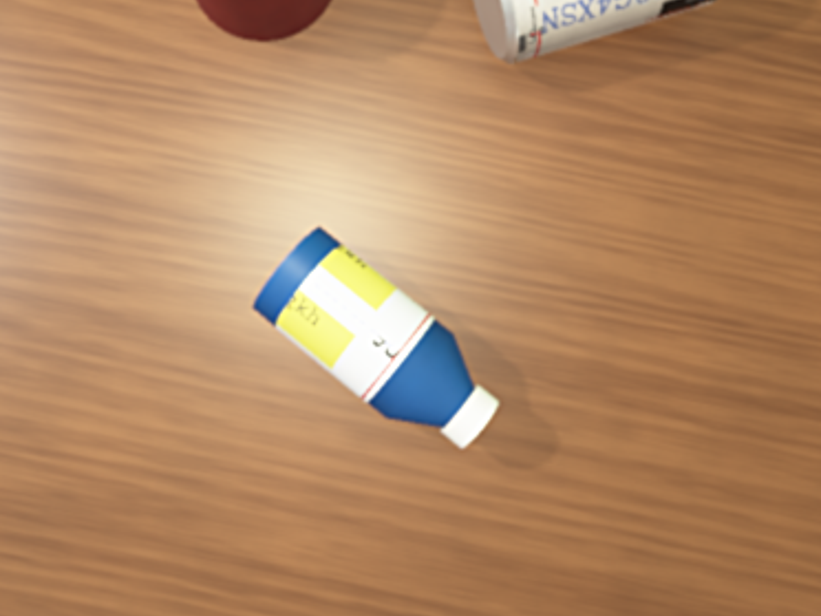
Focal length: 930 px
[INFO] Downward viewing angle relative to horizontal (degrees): 84
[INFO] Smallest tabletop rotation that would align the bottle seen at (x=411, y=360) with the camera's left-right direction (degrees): 39
